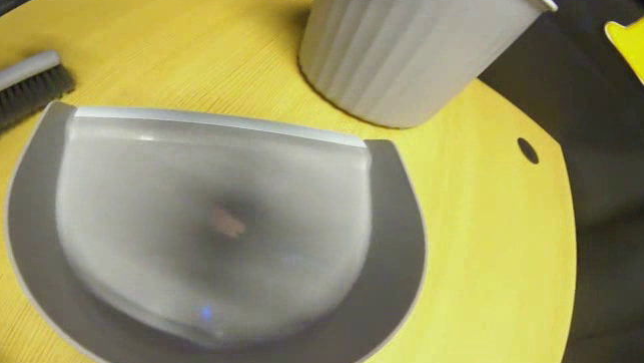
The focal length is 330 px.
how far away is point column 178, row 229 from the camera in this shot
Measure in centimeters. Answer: 15.3 cm
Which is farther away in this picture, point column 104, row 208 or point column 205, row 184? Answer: Point column 205, row 184
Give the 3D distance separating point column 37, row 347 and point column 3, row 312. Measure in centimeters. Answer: 4.7 cm
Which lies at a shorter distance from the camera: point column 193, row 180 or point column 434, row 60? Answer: Point column 193, row 180
